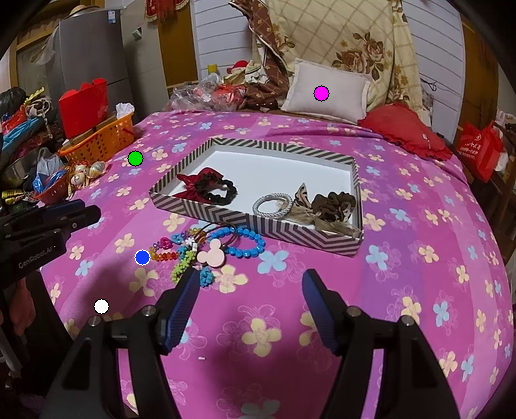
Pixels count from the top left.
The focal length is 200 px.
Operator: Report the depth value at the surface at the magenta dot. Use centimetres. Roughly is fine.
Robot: 74
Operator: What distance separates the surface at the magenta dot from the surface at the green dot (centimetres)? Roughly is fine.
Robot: 83
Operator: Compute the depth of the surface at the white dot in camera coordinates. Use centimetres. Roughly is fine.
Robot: 19
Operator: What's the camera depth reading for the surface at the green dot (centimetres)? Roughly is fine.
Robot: 47
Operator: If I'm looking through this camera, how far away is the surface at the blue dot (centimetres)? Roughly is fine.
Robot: 25
